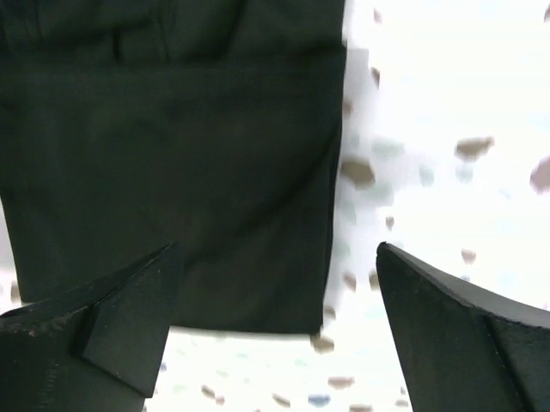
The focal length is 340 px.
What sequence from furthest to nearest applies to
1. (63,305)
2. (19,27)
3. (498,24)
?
(19,27), (498,24), (63,305)

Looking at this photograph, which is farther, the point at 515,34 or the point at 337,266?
the point at 337,266

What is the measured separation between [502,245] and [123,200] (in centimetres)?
23.5

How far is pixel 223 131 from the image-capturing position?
7.59 inches

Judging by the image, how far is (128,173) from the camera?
0.213 meters

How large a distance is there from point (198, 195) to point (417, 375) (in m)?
0.154

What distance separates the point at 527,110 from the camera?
0.549 ft

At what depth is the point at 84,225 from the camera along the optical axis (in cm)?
23.3

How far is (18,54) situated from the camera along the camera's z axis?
0.193 metres

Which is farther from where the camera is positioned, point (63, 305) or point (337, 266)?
point (337, 266)

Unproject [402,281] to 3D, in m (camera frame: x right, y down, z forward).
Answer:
(0.043, 0.025, 0.119)

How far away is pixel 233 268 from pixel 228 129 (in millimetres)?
88

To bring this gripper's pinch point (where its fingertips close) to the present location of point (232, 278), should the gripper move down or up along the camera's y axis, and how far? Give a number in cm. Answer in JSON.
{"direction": "down", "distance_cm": 2.6}

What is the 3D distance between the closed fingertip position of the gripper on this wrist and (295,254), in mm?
61

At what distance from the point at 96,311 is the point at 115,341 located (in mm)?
14

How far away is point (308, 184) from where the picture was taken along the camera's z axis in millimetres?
193

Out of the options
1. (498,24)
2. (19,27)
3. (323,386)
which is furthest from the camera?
(323,386)

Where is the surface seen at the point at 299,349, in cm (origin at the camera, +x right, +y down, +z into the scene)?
(1.3, 10.1, 24.7)

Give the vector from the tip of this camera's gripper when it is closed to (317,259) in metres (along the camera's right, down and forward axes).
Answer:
(0.023, 0.011, 0.055)

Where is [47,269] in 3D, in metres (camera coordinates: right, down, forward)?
(-0.172, 0.043, 0.246)

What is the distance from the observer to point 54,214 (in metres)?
0.234

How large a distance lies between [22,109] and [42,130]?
0.016m

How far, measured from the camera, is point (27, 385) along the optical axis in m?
0.061

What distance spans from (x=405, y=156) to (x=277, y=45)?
0.090 metres

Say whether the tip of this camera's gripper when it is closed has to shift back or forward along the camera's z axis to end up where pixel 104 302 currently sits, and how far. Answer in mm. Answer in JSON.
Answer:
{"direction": "back", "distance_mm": 65}

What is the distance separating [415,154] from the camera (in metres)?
0.184

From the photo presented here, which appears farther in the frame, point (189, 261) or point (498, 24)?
point (189, 261)
